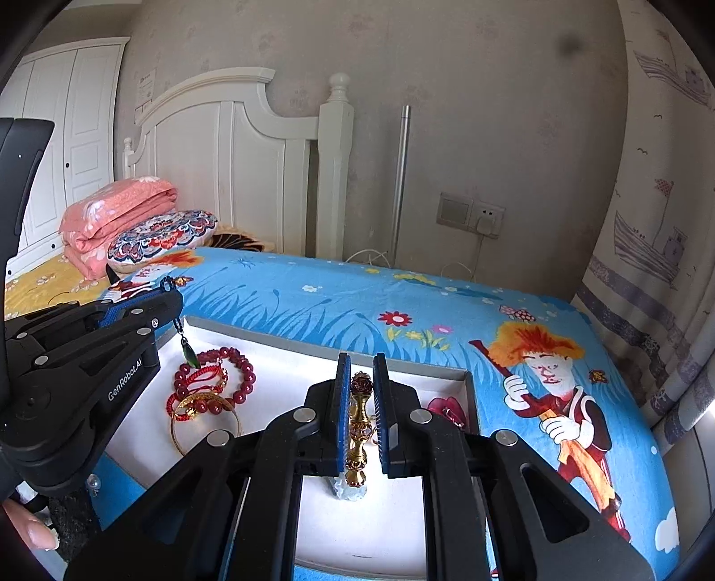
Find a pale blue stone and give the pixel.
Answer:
(350, 489)

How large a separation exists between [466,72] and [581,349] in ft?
2.24

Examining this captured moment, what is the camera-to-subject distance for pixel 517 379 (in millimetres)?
254

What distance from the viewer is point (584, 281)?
1.374ft

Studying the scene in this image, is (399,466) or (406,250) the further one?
(406,250)

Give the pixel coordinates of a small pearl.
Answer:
[93, 482]

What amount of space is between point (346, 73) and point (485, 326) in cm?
75.6

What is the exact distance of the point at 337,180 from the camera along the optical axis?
2.304 ft

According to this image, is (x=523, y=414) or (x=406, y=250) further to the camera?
(x=406, y=250)

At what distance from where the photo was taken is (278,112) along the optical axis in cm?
72.6

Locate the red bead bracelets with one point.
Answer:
[210, 383]

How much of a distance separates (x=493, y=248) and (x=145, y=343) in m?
0.76

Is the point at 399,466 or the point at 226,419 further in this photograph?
the point at 226,419

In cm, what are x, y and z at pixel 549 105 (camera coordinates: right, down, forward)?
(48.5, -48.4, 44.6)

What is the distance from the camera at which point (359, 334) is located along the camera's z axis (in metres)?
0.31

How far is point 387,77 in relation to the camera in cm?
57.6

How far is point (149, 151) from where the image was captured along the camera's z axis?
978mm

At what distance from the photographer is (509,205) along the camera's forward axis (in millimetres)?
616

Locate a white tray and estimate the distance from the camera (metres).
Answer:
[285,343], 0.243 metres

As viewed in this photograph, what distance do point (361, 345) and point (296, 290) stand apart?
14.0 centimetres

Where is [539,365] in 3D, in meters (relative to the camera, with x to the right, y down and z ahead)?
(0.213, 0.083, 0.269)
